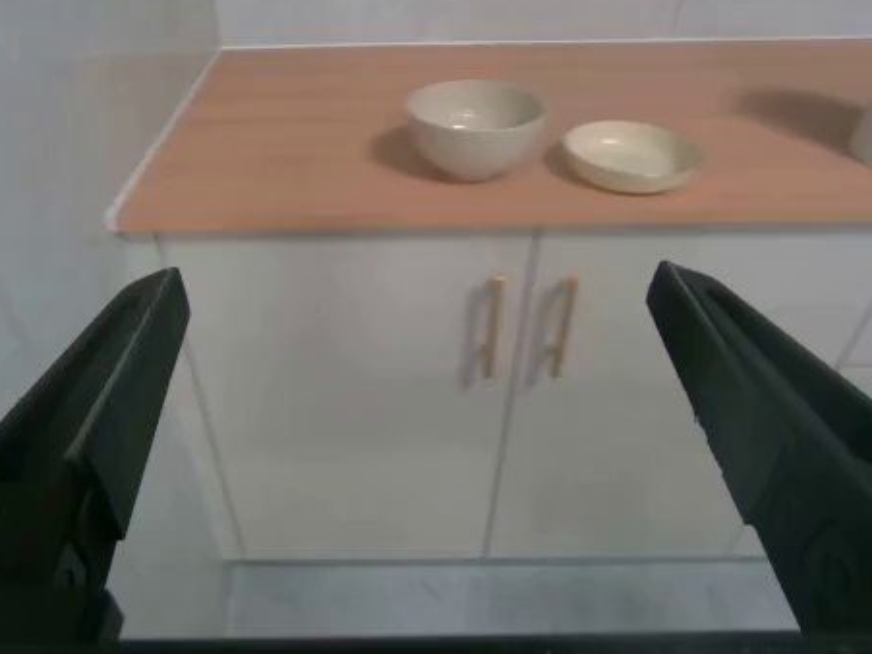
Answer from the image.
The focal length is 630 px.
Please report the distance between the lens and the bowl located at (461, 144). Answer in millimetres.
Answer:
Approx. 595 millimetres
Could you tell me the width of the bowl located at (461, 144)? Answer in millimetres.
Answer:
Approx. 121 millimetres
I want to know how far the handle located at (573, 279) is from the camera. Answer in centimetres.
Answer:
Approx. 66.0 centimetres
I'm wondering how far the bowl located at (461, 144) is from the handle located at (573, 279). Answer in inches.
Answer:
Approx. 7.4 inches
